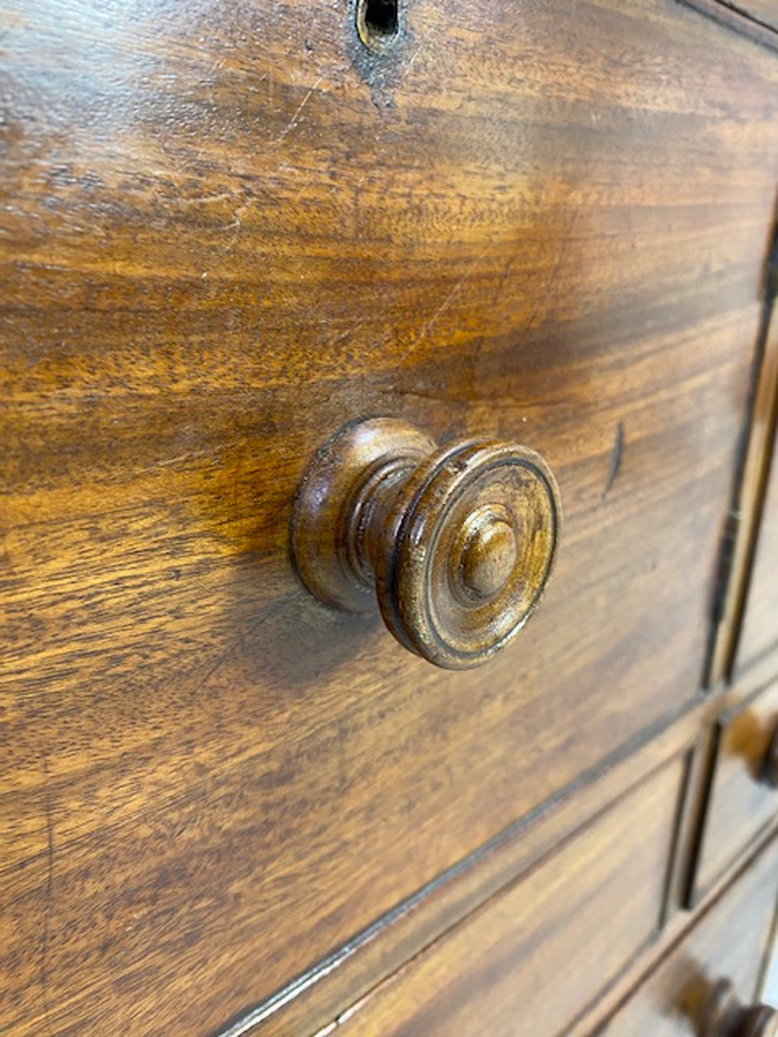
As far as I can tell, the knob base near x=350, y=507 is 32 centimeters from the camera.
The true length of the knob base near x=350, y=507, not its pixel size, is 4 centimeters.
The distance of the concentric rings on knob near x=467, y=551 from the knob base near x=350, y=507 is about 3 centimeters.
The estimated width of the concentric rings on knob is 5 centimeters.
